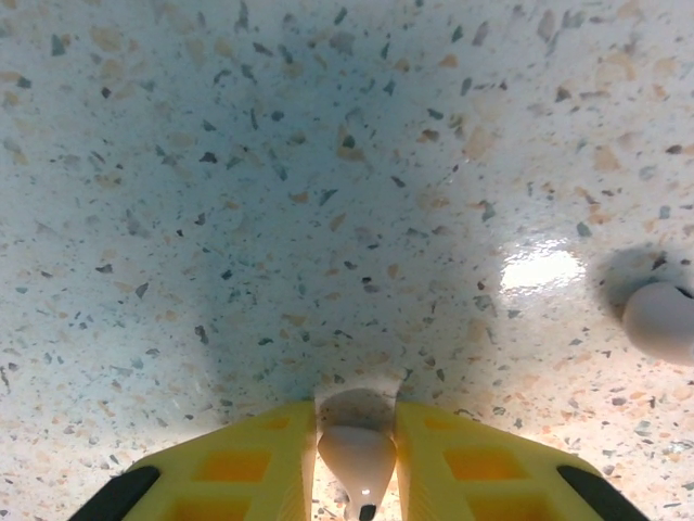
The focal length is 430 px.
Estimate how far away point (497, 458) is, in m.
0.070
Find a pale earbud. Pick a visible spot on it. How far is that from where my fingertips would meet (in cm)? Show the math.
Where the fingertips would meet: at (354, 422), depth: about 9.3 cm
Pale earbud: at (658, 312), depth: about 6.8 cm
Forward = object depth - fingertip depth = 6.8 - 9.3 = -2.5 cm
Right of the fingertips: about 4.9 cm
Down from the fingertips: about -2.7 cm
Distance = sqrt(forward^2 + right^2 + down^2) = sqrt((-2.5)^2 + 4.9^2 + (-2.7)^2) = 6.1 cm
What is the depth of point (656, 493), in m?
0.097
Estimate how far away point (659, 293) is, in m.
0.070
